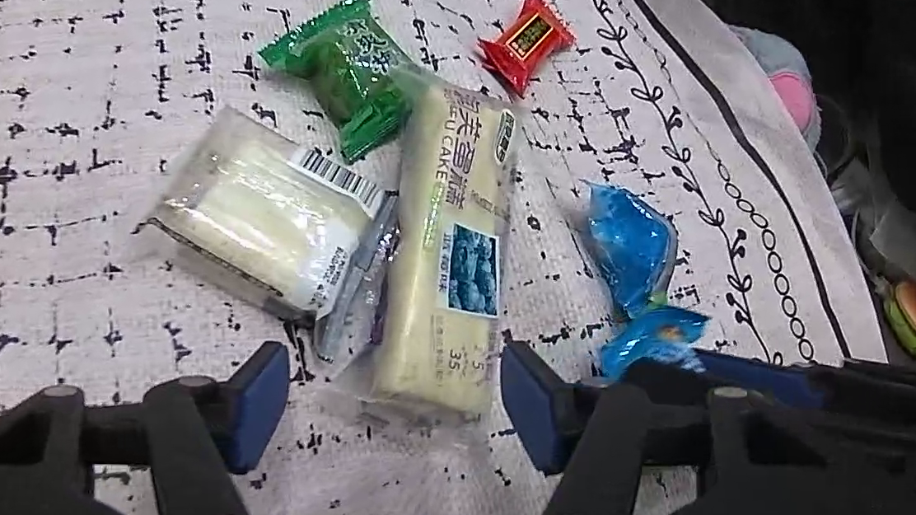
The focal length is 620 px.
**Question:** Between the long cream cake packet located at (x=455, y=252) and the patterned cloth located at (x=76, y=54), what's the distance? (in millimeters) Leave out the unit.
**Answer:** 180

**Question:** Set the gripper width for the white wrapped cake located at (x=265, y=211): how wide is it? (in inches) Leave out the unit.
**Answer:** 2.6

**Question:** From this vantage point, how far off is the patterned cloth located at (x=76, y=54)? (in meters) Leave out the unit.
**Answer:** 0.234

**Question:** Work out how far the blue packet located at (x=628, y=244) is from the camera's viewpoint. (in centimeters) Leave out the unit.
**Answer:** 22.6

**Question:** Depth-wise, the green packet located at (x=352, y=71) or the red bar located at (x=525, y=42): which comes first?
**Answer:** green packet

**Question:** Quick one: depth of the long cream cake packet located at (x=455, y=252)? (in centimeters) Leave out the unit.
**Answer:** 20.1

